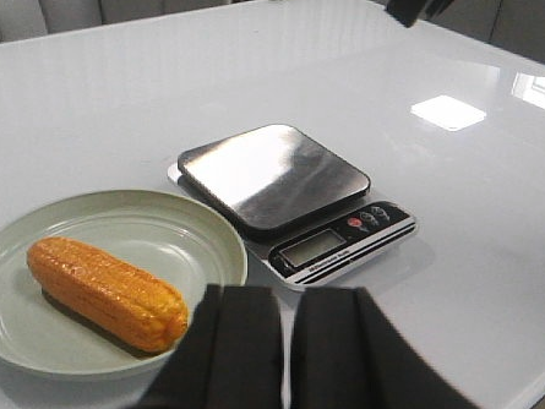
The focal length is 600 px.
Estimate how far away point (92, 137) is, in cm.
66.2
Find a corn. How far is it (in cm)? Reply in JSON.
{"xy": [114, 294], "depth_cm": 39.9}
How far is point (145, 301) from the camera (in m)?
0.392
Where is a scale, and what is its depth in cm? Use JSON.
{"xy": [300, 206], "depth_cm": 50.5}
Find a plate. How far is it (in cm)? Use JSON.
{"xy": [167, 234], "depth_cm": 50.9}
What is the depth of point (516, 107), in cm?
79.0
